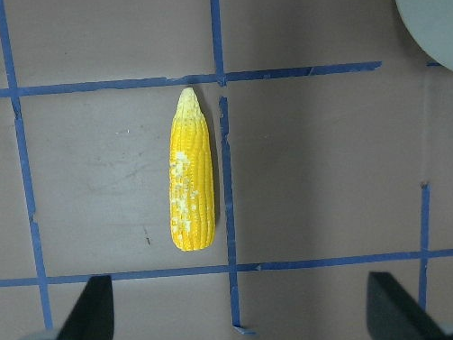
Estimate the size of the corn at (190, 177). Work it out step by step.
True size ≈ 18.6 cm
Edges: (188, 87), (193, 250)
Apparent size = sqrt((193 - 188)^2 + (250 - 87)^2) = 163 px
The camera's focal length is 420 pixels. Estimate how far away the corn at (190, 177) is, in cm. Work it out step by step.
Distance from the camera = focal length * true size / apparent size = 420 * 18.6 / 163 = 47.9 cm
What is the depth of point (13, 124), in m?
0.493
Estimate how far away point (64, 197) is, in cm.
51.1
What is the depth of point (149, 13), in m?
0.469
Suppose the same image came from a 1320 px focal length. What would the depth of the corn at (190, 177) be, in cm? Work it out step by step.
Distance from the camera = focal length * true size / apparent size = 1320 * 18.6 / 163 = 150.6 cm
